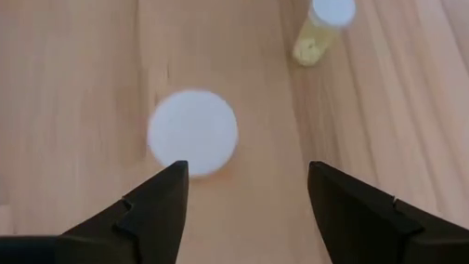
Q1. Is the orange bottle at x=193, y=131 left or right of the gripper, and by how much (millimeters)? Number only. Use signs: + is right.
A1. -25

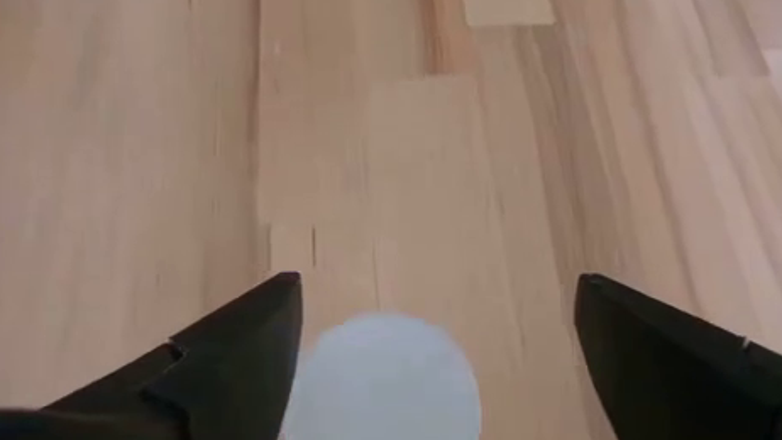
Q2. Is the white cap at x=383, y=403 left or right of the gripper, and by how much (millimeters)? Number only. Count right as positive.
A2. -13

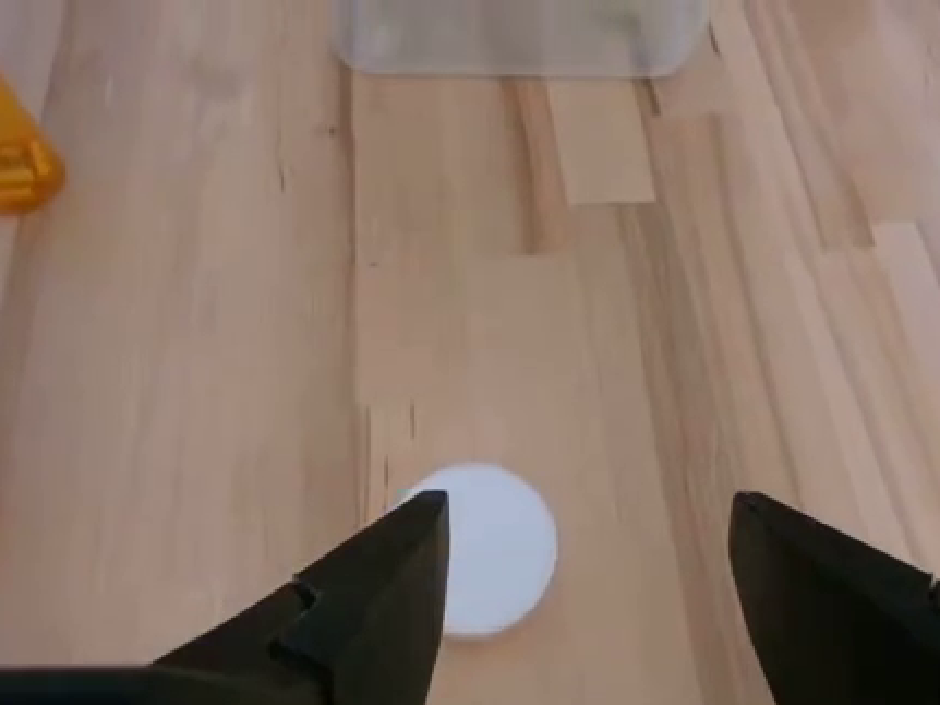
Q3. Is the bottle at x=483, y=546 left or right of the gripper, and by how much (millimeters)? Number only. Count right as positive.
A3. -23

